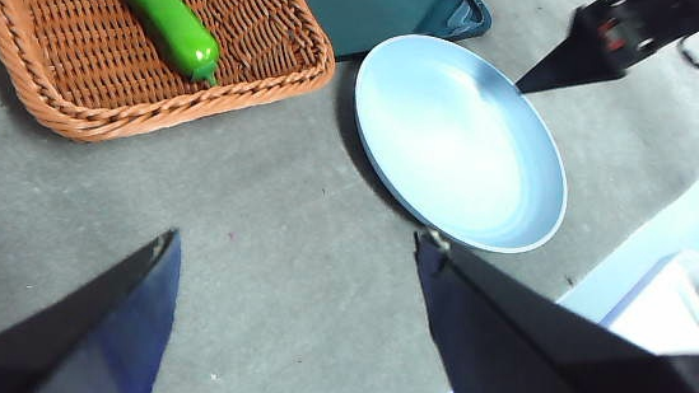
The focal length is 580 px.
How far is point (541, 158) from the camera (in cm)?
48.7
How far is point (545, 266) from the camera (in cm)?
45.0
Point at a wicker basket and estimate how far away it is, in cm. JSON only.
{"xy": [89, 73], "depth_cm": 35.3}
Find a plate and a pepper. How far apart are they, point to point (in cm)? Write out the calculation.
Plate: at (462, 149), depth ≈ 47.7 cm
Pepper: at (187, 43), depth ≈ 35.9 cm
Offset in the image plane ≈ 21.5 cm
Depth offset = 47.7 - 35.9 = 11.8 cm
Straight-line distance = sqrt(offset in the image plane^2 + depth offset^2) = sqrt(21.5^2 + 11.8^2) = 24.5 cm
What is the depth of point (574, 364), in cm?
7.5
